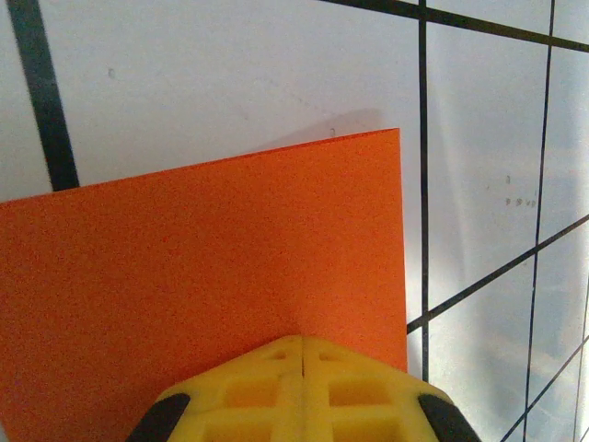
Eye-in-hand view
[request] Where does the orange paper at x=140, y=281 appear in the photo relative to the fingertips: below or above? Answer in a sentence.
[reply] In the photo, the orange paper at x=140, y=281 is above the fingertips.
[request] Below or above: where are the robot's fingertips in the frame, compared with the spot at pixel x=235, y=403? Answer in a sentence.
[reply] The robot's fingertips appear above the spot at pixel x=235, y=403 in the frame.
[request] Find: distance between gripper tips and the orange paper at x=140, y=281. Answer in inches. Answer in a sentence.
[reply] The orange paper is 1.8 inches away.
